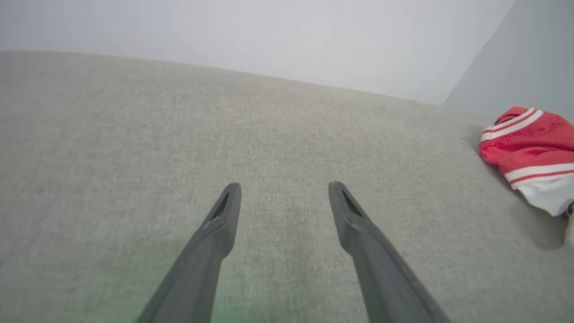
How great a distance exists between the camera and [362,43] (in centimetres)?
49.2

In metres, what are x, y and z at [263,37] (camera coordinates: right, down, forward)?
(-0.045, -0.238, 0.441)

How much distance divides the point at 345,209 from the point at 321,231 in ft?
0.207

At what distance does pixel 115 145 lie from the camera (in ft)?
0.530

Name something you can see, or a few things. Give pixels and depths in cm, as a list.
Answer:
- pale wall (269, 31): 43.6 cm

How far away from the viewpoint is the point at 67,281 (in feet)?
0.325

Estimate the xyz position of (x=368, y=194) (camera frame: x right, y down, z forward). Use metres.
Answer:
(0.067, 0.030, 0.176)

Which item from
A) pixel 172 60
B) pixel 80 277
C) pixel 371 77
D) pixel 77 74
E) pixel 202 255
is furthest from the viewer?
pixel 371 77

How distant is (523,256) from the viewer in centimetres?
16.7

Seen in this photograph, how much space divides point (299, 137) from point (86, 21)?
1.438 feet

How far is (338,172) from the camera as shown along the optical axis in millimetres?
185

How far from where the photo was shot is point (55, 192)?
0.127m

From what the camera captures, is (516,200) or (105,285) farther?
(516,200)

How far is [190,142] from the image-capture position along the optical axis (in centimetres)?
17.7

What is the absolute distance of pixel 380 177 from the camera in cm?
19.2

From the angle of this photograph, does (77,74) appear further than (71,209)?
Yes

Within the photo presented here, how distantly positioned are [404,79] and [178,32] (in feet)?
1.793

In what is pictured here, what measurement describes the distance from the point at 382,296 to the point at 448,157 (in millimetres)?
245
